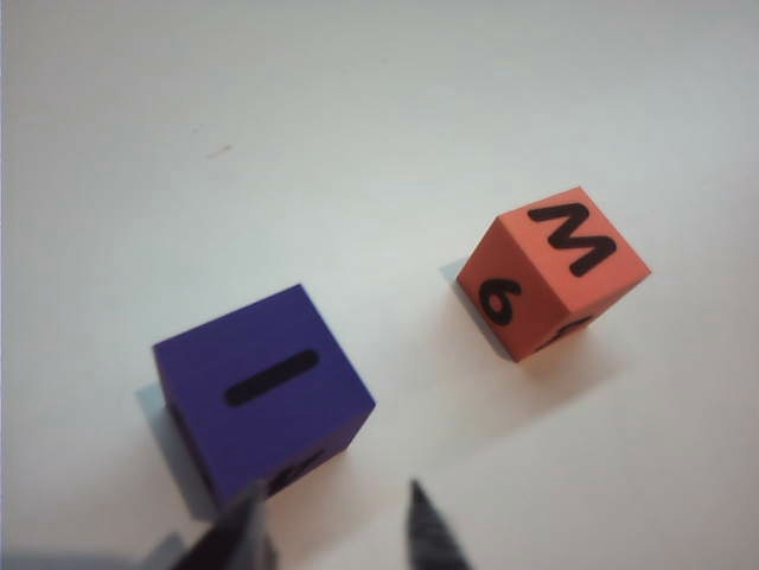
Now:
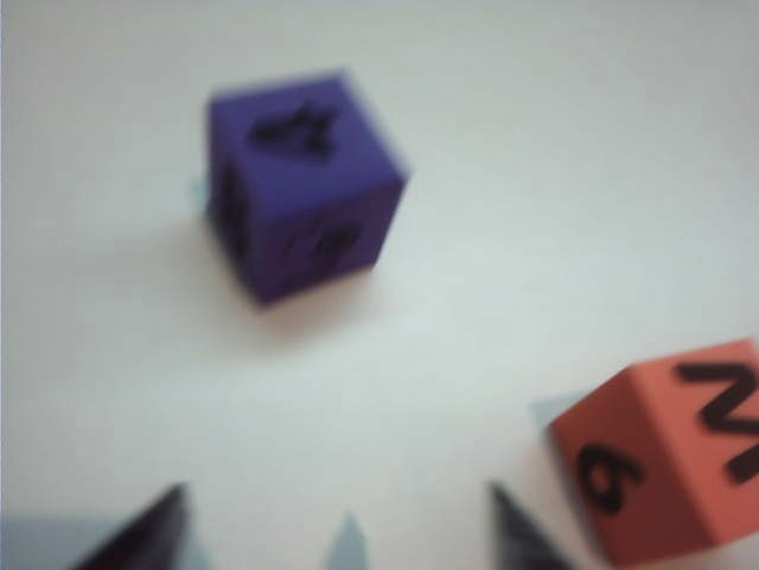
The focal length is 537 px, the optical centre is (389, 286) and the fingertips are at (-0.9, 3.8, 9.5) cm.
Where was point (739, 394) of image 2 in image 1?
[576, 222]
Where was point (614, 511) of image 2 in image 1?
[508, 320]
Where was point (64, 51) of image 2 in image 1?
out of view
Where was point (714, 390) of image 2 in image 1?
[558, 222]
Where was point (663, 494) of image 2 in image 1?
[534, 297]
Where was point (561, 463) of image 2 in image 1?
[468, 301]
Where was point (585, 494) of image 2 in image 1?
[487, 317]
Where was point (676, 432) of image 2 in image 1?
[534, 254]
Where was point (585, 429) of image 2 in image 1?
[479, 272]
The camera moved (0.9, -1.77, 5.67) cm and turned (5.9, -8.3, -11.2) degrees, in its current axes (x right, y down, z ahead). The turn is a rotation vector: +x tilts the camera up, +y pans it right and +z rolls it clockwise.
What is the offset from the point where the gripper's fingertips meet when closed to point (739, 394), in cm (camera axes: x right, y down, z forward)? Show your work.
Same point in image 1: (576, 222)
Lens distortion: small
Corrected for the turn = (576, 222) rotated by (-5.9, 8.3, 11.2) degrees = (671, 323)
Shift in y = 323 − 394 = -71 px
Pixels from centre = 323 − 286 = 37 px
Depth = (focal length × move down − pixels from centre × move ahead) ÷ shift = (537 × (-1.77) − 37 × 5.67) ÷ (-71) = (-950.49 − 209.79) ÷ (-71) = -1160.28 ÷ (-71) = 16.3 cm
Right of the camera = (x − centre x) × depth ÷ focal length = (739 − 389) × 16.3 ÷ 537 = 10.6 cm
Down from the camera = (y − centre y) × depth ÷ focal length = (394 − 286) × 16.3 ÷ 537 = 3.3 cm
From the fingertips = (right, down, depth) − fingertips = (10.6, 3.3, 16.3) − (-0.9, 3.8, 9.5) = (11.5, -0.5, 6.8) cm
Between the fingers? no
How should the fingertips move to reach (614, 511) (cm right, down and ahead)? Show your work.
Same point in image 1: (508, 320)
Lens distortion: small
Corrected for the turn = (508, 320) rotated by (-5.9, 8.3, 11.2) degrees = (580, 410)
Shift in y = 410 − 511 = -101 px
Pixels from centre = 410 − 286 = 124 px
Depth = (focal length × move down − pixels from centre × move ahead) ÷ shift = (537 × (-1.77) − 124 × 5.67) ÷ (-101) = (-950.49 − 703.08) ÷ (-101) = -1653.57 ÷ (-101) = 16.4 cm
Right of the camera = (x − centre x) × depth ÷ focal length = (614 − 389) × 16.4 ÷ 537 = 6.9 cm
Down from the camera = (y − centre y) × depth ÷ focal length = (511 − 286) × 16.4 ÷ 537 = 6.9 cm
From the fingertips = (right, down, depth) − fingertips = (6.9, 6.9, 16.4) − (-0.9, 3.8, 9.5) = (7.8, 3.1, 6.9) cm
Between the fingers? no
